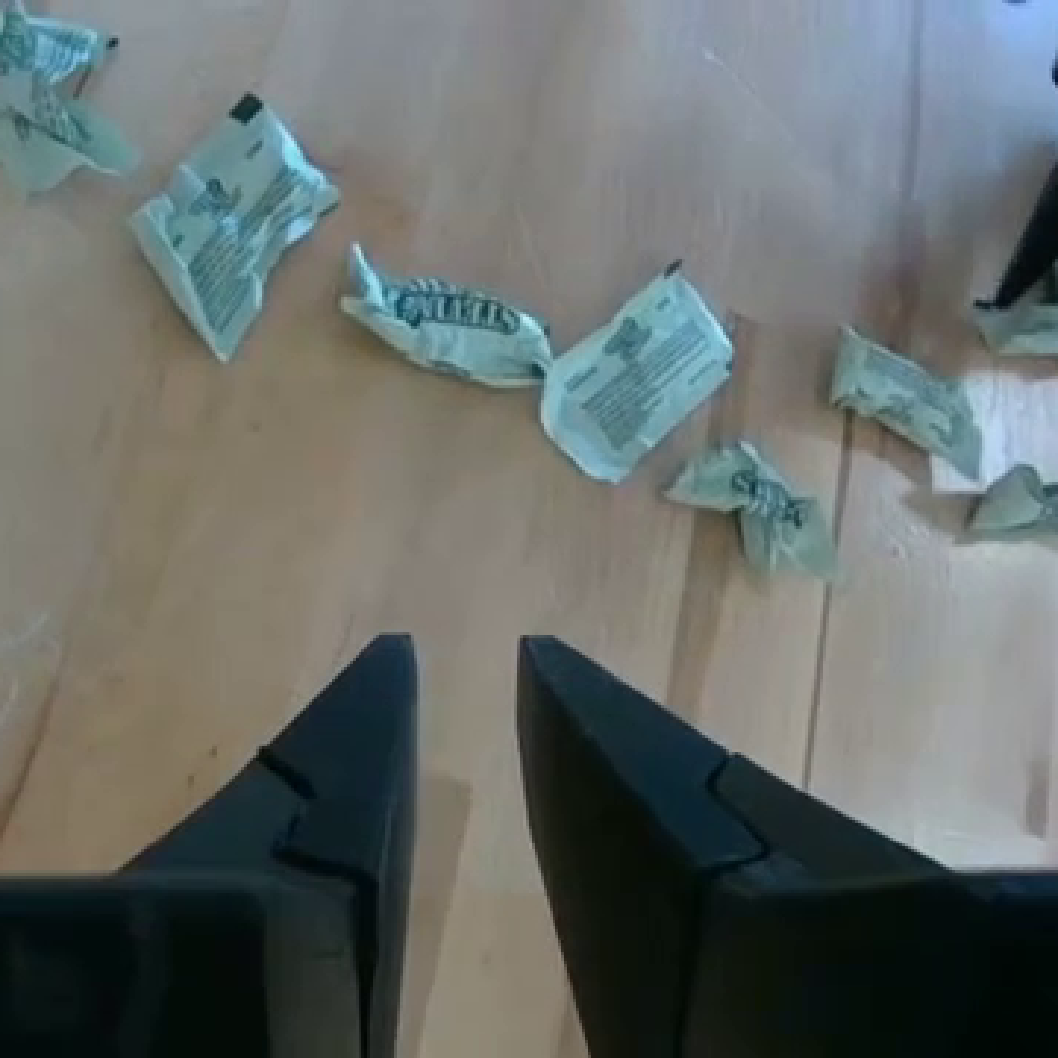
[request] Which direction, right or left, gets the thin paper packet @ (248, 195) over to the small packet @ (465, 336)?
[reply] right
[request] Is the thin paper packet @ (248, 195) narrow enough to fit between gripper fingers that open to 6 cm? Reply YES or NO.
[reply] YES.
